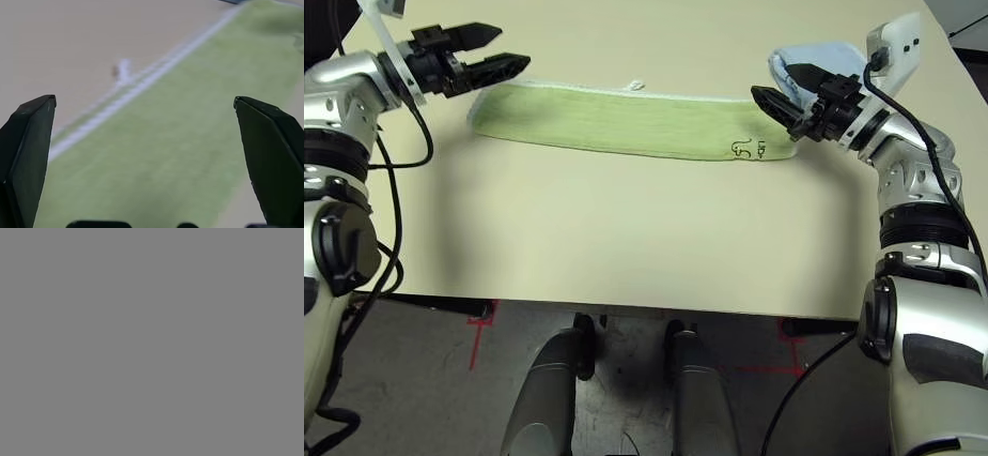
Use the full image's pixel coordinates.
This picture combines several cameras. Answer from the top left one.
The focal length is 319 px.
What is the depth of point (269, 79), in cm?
35.0
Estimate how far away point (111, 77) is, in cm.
31.8
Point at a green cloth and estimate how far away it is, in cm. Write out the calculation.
Location: (179, 143)
Endpoints: (123, 85), (217, 219)
Apparent size = sqrt((217 - 123)^2 + (219 - 85)^2) = 164 px
True size ≈ 13.8 cm
Distance = focal length * true size / apparent size = 319 * 13.8 / 164 = 26.8 cm
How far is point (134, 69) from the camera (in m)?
0.332
